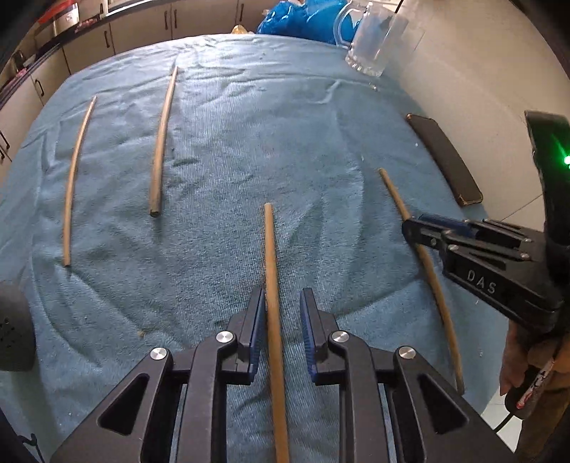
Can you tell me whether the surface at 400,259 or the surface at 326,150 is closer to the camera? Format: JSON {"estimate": "surface at 400,259"}
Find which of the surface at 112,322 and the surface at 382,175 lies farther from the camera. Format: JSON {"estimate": "surface at 382,175"}
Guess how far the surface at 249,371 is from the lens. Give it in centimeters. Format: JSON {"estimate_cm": 6.7}
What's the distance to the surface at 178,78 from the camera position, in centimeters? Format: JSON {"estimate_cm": 20.0}
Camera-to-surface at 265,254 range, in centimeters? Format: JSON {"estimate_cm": 14.0}
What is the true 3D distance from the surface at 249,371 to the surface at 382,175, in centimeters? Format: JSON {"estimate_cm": 19.9}
